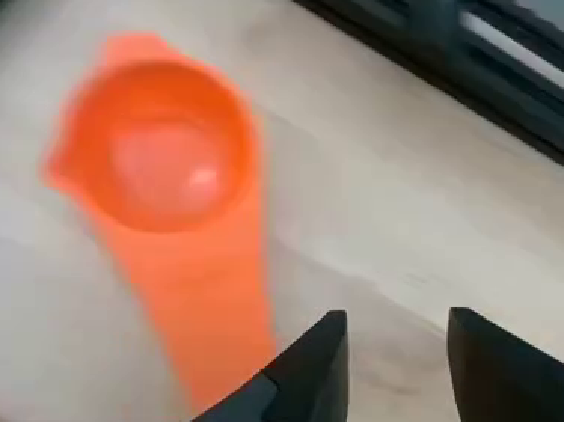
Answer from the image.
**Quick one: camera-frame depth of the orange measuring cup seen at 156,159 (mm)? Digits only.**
161

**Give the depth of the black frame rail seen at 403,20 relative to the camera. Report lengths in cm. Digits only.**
19.8

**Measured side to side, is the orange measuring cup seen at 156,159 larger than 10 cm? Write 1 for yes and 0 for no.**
0

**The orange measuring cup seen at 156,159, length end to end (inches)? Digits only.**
4.2

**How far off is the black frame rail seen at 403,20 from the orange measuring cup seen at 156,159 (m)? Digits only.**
0.112

